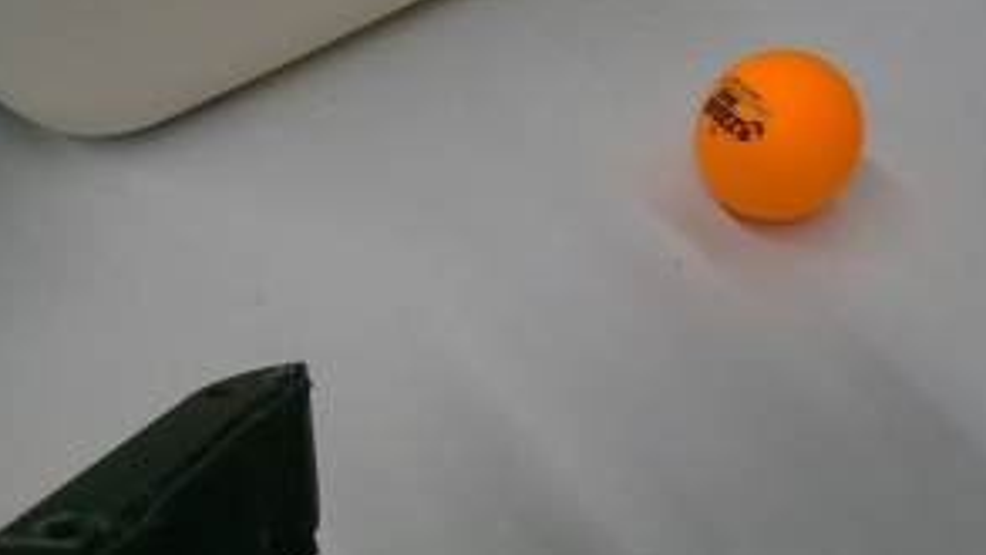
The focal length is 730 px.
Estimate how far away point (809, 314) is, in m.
0.174
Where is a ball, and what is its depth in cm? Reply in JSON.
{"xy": [779, 132], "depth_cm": 16.1}
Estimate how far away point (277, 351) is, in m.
0.175
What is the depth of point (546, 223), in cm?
19.2
